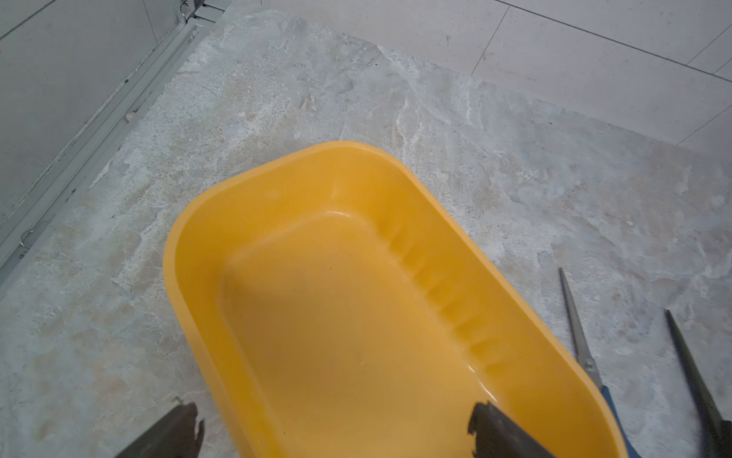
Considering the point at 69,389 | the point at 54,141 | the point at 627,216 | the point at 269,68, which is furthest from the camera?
the point at 627,216

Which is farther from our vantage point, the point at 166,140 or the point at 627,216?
the point at 627,216

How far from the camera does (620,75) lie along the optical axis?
0.418 metres

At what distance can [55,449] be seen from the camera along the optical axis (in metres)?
0.130

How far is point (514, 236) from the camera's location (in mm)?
290

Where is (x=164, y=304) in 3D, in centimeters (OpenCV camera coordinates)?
(-13.2, 4.7, 17.8)

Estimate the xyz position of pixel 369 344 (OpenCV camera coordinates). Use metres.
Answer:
(0.001, 0.076, 0.201)

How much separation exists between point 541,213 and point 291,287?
25.8 cm

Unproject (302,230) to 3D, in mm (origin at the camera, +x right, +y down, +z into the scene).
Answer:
(-52, 2, 231)

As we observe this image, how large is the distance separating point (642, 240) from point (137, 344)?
0.456 meters

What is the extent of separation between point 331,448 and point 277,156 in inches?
8.48

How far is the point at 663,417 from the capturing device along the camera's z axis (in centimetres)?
23.5

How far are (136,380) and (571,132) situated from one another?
504mm

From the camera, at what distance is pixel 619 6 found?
37.2 centimetres

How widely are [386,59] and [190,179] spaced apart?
27.8 cm

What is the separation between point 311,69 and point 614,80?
38.7 centimetres

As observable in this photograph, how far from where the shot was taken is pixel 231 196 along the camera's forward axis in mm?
169

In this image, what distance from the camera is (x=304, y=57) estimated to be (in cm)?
34.8

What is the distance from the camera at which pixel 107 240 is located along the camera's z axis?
0.619ft

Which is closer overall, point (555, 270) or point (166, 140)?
point (166, 140)

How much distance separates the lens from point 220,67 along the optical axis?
11.98 inches

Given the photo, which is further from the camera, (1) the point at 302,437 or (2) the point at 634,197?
(2) the point at 634,197

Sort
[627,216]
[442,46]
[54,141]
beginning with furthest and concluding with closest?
[442,46]
[627,216]
[54,141]
